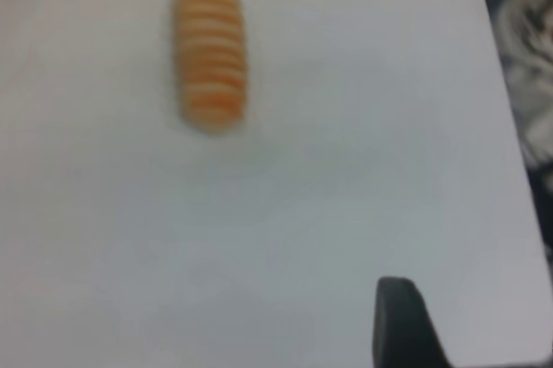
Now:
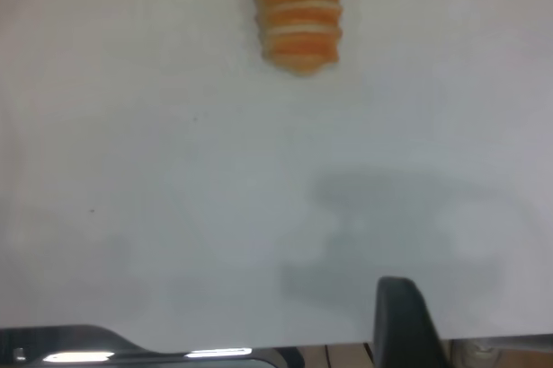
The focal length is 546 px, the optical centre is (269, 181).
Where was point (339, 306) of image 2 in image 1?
[243, 344]
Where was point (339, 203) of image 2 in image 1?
[245, 243]
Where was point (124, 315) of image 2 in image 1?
[18, 354]
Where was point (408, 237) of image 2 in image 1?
[310, 276]
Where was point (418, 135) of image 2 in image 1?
[316, 186]
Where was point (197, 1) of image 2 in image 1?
[125, 72]
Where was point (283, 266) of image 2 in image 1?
[189, 303]
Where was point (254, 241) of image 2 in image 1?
[162, 279]
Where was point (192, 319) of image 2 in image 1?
[91, 359]
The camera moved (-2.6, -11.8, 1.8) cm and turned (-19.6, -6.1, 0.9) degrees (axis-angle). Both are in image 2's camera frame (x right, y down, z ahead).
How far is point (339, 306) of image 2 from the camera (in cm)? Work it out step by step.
Match in image 1: (243, 344)
Lens distortion: small
Without the rotation = (243, 344) rotated by (19.6, 6.1, -0.9) degrees = (303, 152)
Disparity in y = 152 - 306 = -154 px
Pixels from centre = 152 - 181 = -29 px
Depth = (focal length * move down - pixels from centre * move ahead) / disparity = (546 * (-11.8) - (-29) * 1.8) / (-154) = (-6442.8 - (-52.2)) / (-154) = -6390.6 / (-154) = 41.5 cm
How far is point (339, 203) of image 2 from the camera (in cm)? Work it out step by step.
Match in image 1: (245, 243)
Lens distortion: small
Without the rotation = (245, 243) rotated by (19.6, 6.1, -0.9) degrees = (303, 53)
Disparity in y = 53 - 203 = -150 px
Pixels from centre = 53 - 181 = -128 px
Depth = (focal length * move down - pixels from centre * move ahead) / disparity = (546 * (-11.8) - (-128) * 1.8) / (-150) = (-6442.8 - (-230.4)) / (-150) = -6212.4 / (-150) = 41.4 cm
